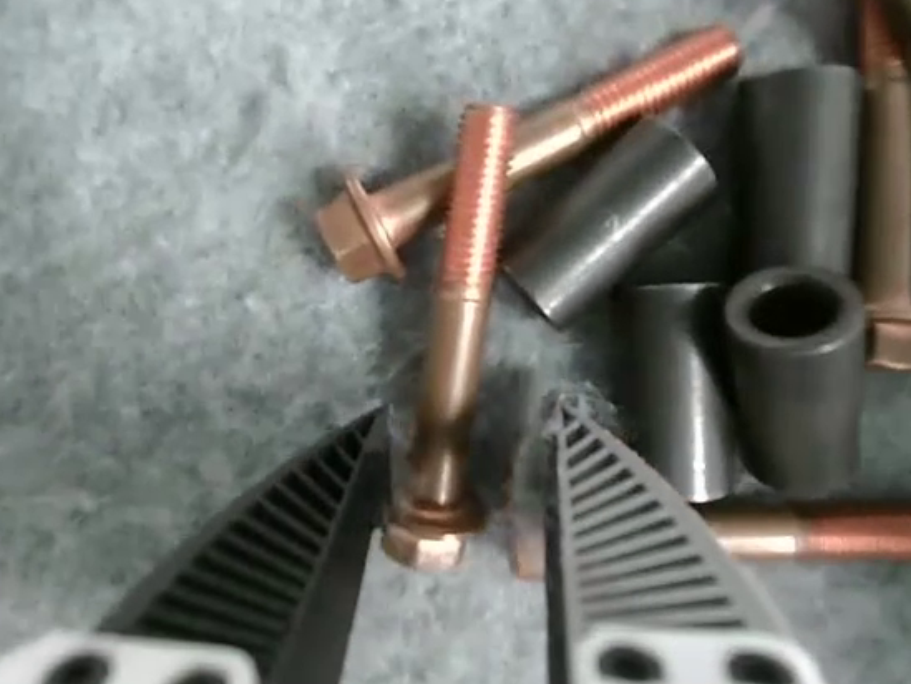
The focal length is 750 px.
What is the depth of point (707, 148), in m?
0.127
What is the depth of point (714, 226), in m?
0.127
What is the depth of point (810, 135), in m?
0.113
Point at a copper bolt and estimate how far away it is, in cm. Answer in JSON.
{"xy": [828, 530], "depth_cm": 12.0}
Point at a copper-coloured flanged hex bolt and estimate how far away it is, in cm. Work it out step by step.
Position in the image: (437, 510)
Opposite edges: (426, 568), (513, 113)
Size in pixels = sqrt((513 - 426)^2 + (568 - 113)^2) = 463 px
Real size: about 7.3 cm
Depth = focal length * real size / size in pixels = 750 * 7.3 / 463 = 11.8 cm
